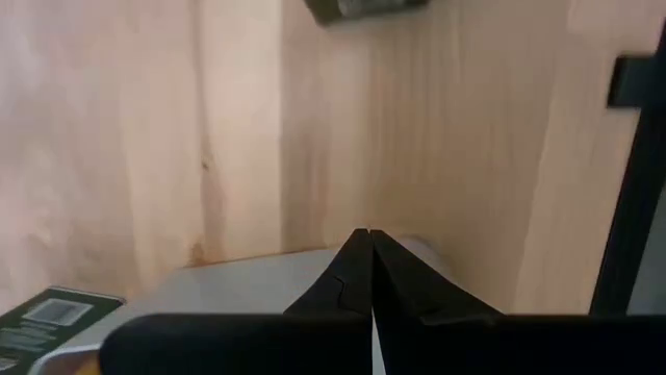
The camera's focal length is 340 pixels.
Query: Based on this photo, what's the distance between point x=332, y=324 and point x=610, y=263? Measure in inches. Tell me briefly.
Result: Between point x=332, y=324 and point x=610, y=263, the distance is 8.6 inches.
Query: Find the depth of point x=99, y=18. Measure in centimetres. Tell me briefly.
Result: Seen from the camera, point x=99, y=18 lies at a depth of 17.8 centimetres.
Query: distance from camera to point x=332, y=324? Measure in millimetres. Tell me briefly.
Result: Seen from the camera, point x=332, y=324 lies at a depth of 34 millimetres.
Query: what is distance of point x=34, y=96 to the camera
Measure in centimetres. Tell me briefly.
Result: The distance between the lens and point x=34, y=96 is 19.2 centimetres.
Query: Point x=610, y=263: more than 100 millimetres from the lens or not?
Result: Yes
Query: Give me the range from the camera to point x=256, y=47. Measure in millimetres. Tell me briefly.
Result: Along the camera's viewing axis, point x=256, y=47 is 175 millimetres out.
